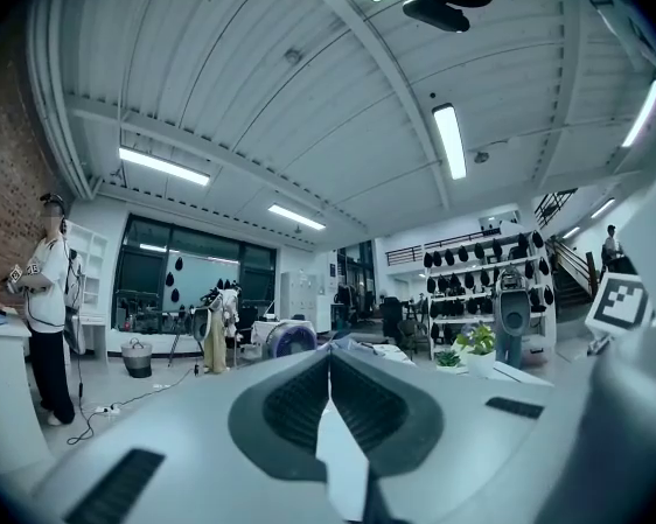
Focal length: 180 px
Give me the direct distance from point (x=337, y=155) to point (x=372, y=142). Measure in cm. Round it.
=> 40 cm.
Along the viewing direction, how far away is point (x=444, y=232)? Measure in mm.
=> 4386 mm.
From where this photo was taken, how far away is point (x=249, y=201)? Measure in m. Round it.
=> 2.46 m.
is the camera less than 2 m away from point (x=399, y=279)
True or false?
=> False.
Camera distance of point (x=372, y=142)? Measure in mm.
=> 1595 mm.
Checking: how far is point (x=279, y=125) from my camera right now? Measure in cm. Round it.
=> 137 cm.
